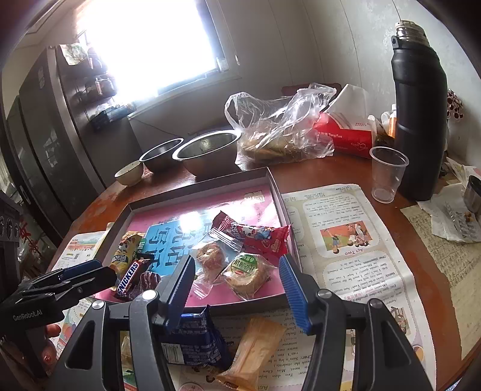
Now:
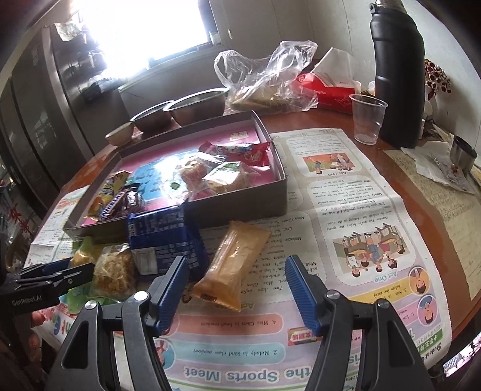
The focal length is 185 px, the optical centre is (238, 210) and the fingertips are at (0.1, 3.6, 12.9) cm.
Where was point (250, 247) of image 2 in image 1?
[267, 347]
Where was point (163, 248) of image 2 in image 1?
[188, 347]
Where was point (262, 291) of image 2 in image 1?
[275, 377]
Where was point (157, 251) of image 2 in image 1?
[183, 348]
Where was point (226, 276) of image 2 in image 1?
[246, 373]
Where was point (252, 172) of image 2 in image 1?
[270, 265]
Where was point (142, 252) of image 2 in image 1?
[168, 346]
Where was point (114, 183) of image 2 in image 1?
[127, 247]
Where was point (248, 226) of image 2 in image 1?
[265, 321]
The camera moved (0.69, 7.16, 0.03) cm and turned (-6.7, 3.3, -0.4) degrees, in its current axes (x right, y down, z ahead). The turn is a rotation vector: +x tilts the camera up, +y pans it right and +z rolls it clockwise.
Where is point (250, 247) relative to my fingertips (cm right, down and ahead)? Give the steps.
Match in image 1: (267, 347)
Lens distortion: too large to triangulate
Estimated depth ≈ 13.4 cm
Right of the camera = (x − centre x) × depth / focal length = (250 − 238) × 13.4 / 185 = 0.9 cm
Down from the camera = (y − centre y) × depth / focal length = (247 − 210) × 13.4 / 185 = 2.7 cm
From the fingertips = (right, down, depth) − fingertips = (0.9, 2.7, 13.4) − (0.1, 3.6, 12.9) = (0.8, -0.9, 0.5) cm
Between the fingers? maybe
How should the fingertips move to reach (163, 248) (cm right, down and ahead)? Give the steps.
Match in image 1: (188, 347)
Lens distortion: too large to triangulate
Estimated depth ≈ 13.0 cm
Right of the camera ≈ -5.7 cm
Down from the camera ≈ 2.9 cm
From the fingertips = (right, down, depth) − fingertips = (-5.7, 2.9, 13.0) − (0.1, 3.6, 12.9) = (-5.8, -0.7, 0.1) cm
Between the fingers? no
